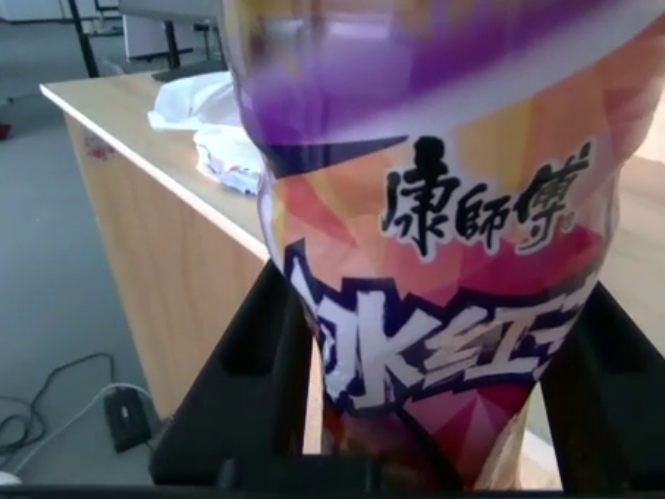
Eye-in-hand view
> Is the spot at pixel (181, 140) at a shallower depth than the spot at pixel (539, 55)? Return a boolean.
false
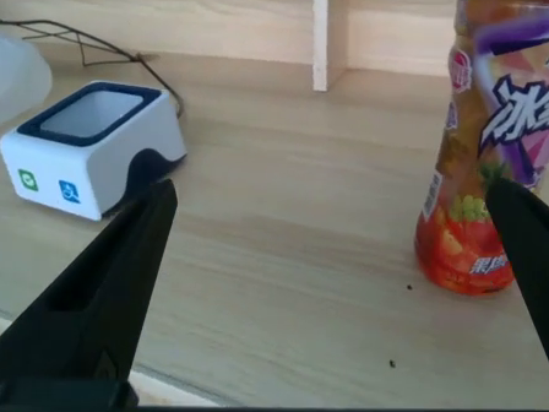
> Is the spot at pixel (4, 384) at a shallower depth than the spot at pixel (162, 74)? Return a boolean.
true
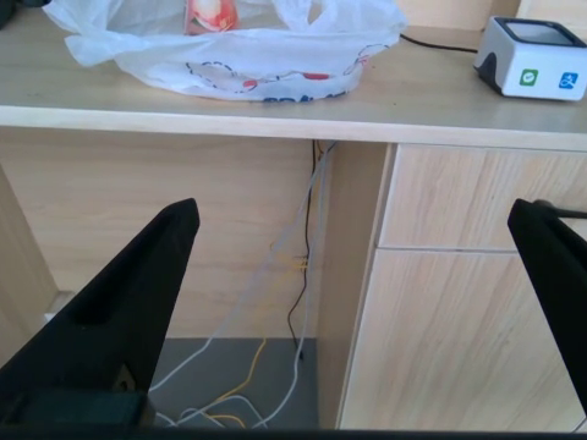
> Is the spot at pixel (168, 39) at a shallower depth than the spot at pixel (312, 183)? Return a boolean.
true
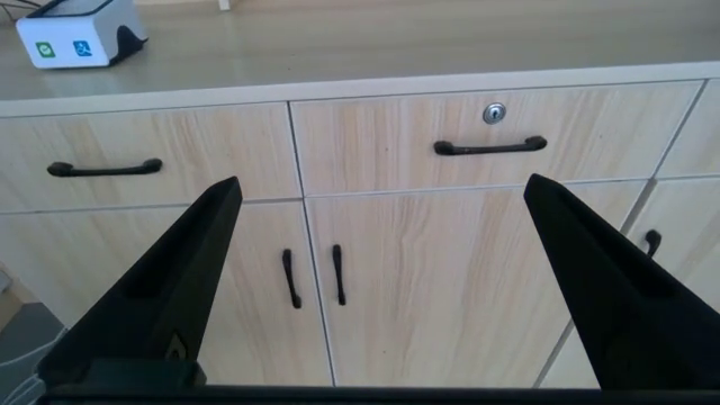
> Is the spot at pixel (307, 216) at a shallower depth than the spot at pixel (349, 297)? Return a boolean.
true
